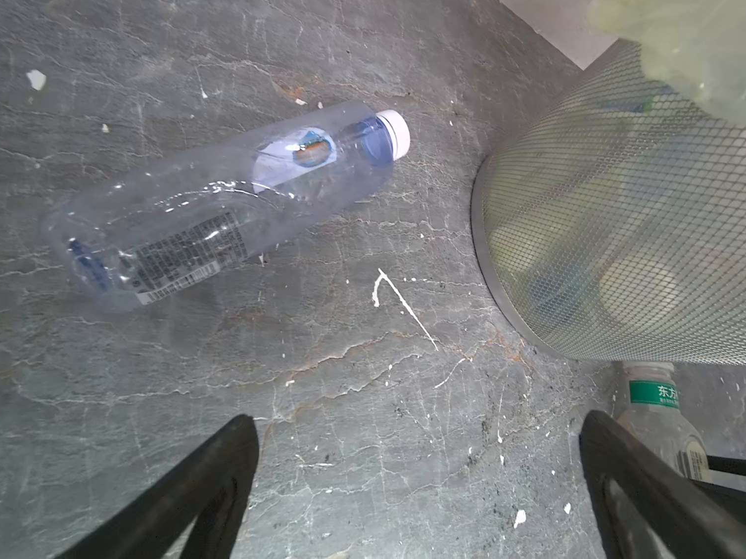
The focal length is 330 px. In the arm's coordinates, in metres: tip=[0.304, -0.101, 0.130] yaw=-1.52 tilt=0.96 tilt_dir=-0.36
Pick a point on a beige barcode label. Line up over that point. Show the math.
Beige barcode label: pixel (208, 269)
Spot straight below the gripper: (312, 417)
Error right in the image ~ -0.063 m
Error up in the image ~ 0.060 m
Image right, in the arm's axes = (cos(yaw), sin(yaw)) = (cos(-1.52), sin(-1.52)) = (0.051, -0.999)
Image up, in the arm's axes = (-sin(yaw), cos(yaw)) = (0.999, 0.051)
Move = error right * image right + error up * image up = -0.063 * (0.051, -0.999) + 0.060 * (0.999, 0.051) = (0.057, 0.066) m
Goal = tip + move = (0.304, -0.101) + (0.057, 0.066) = (0.361, -0.035) m
Distance to move = sqrt(0.057**2 + 0.066**2) = 0.087 m
Already lined up (within 0.02 m)? 0.087 >= 0.02, so no
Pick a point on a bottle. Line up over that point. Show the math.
Bottle: pixel (149, 232)
Spot straight below the gripper: (312, 417)
Error right in the image ~ -0.085 m
Error up in the image ~ 0.068 m
Image right, in the arm's axes = (cos(yaw), sin(yaw)) = (cos(-1.52), sin(-1.52)) = (0.051, -0.999)
Image up, in the arm's axes = (-sin(yaw), cos(yaw)) = (0.999, 0.051)
Move = error right * image right + error up * image up = -0.085 * (0.051, -0.999) + 0.068 * (0.999, 0.051) = (0.064, 0.088) m
Goal = tip + move = (0.304, -0.101) + (0.064, 0.088) = (0.368, -0.013) m
Distance to move = sqrt(0.064**2 + 0.088**2) = 0.109 m
Already lined up (within 0.02 m)? 0.109 >= 0.02, so no
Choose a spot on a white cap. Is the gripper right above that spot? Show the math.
White cap: pixel (389, 117)
Spot straight below the gripper: (312, 417)
Error right in the image ~ 0.020 m
Error up in the image ~ 0.172 m
Image right, in the arm's axes = (cos(yaw), sin(yaw)) = (cos(-1.52), sin(-1.52)) = (0.051, -0.999)
Image up, in the arm's axes = (-sin(yaw), cos(yaw)) = (0.999, 0.051)
Move = error right * image right + error up * image up = 0.020 * (0.051, -0.999) + 0.172 * (0.999, 0.051) = (0.173, -0.011) m
Goal = tip + move = (0.304, -0.101) + (0.173, -0.011) = (0.477, -0.112) m
Distance to move = sqrt(0.173**2 + (-0.011)**2) = 0.173 m
Lined up (within 0.02 m)? 0.173 >= 0.02, so no
